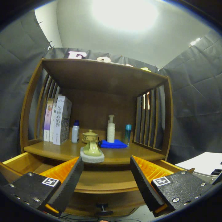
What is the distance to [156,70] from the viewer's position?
135.3 centimetres

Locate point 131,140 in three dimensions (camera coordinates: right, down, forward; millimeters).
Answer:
(140, 220, 637)

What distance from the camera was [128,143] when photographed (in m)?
0.548

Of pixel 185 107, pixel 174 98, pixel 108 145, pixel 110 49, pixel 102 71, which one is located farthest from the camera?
pixel 110 49

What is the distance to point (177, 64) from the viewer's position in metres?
0.950

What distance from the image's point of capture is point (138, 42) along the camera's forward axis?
154.6cm

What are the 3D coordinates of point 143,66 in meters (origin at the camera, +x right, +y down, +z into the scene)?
(0.486, -0.756, 1.305)

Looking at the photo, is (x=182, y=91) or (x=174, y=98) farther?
(x=174, y=98)

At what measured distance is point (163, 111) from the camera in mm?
1110

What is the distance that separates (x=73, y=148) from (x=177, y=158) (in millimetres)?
1077

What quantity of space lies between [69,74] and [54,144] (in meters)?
0.371

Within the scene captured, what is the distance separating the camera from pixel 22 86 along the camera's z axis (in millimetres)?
698

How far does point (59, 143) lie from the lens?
1.211ft

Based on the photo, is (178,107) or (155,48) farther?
(155,48)

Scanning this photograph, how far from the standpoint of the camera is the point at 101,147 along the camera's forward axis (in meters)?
0.437

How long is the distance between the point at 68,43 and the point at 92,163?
2229 mm

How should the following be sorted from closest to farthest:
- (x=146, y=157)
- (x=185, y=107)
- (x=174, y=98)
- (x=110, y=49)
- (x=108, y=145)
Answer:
(x=146, y=157), (x=108, y=145), (x=185, y=107), (x=174, y=98), (x=110, y=49)

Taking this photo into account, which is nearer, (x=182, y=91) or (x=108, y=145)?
(x=108, y=145)

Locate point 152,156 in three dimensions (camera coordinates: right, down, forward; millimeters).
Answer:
(161, 198, 329)

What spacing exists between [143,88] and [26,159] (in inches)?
25.44

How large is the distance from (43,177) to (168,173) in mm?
127

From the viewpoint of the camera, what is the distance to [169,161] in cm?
90.3

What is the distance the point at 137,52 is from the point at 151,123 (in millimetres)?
1690
